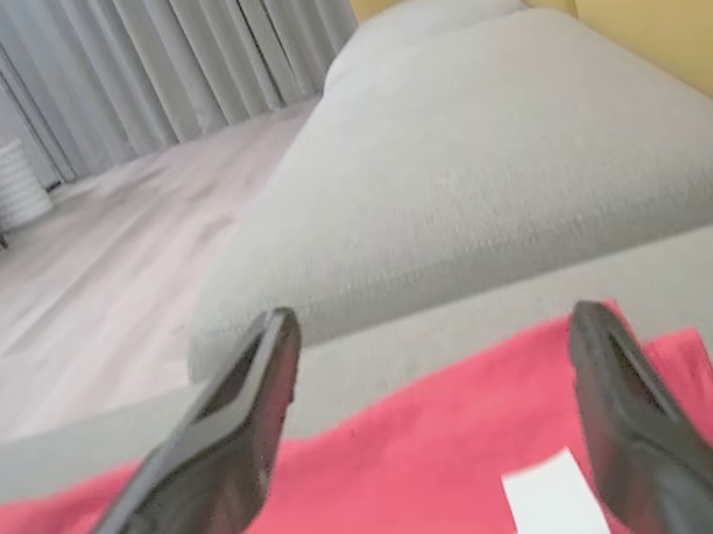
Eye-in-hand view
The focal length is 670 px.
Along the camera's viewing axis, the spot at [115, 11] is 357.2cm out.
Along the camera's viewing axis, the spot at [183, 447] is 8.4cm out.
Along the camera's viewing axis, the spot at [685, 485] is 6.9cm out.
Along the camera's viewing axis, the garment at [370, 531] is 22.5cm out.
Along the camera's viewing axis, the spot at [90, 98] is 377.5cm out.
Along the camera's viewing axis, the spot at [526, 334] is 25.9cm out.
